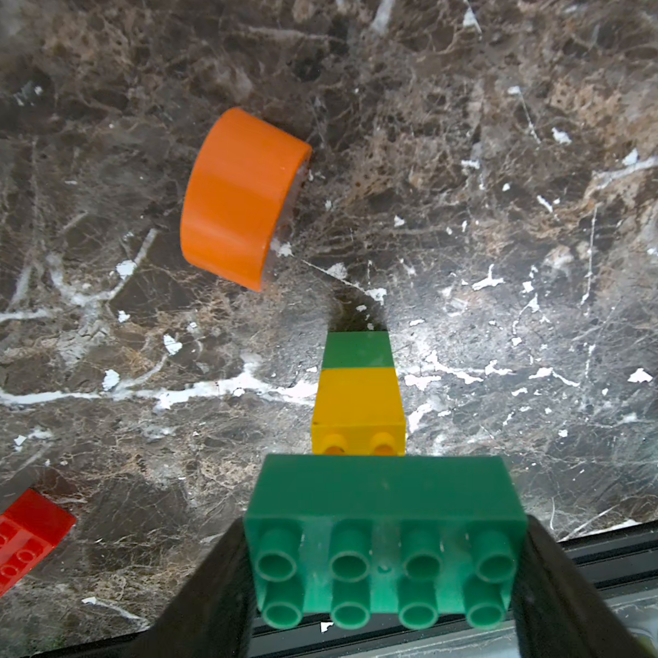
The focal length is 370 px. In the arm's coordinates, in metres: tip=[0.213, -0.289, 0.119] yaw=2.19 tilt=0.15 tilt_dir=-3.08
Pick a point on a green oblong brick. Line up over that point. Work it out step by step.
Green oblong brick: at (382, 535)
Spot straight below the gripper: (380, 538)
Error right in the image ~ -0.001 m
Error up in the image ~ 0.013 m
Image right, in the arm's axes = (cos(yaw), sin(yaw)) = (cos(2.19), sin(2.19)) = (-0.580, 0.814)
Image up, in the arm's axes = (-sin(yaw), cos(yaw)) = (-0.814, -0.580)
Move = error right * image right + error up * image up = -0.001 * (-0.580, 0.814) + 0.013 * (-0.814, -0.580) = (-0.010, -0.008) m
New position = tip + move = (0.213, -0.289) + (-0.010, -0.008) = (0.203, -0.297) m
Length of the move = sqrt((-0.010)**2 + (-0.008)**2) = 0.013 m
Lined up already (within 0.02 m)? 0.013 < 0.02, so yes
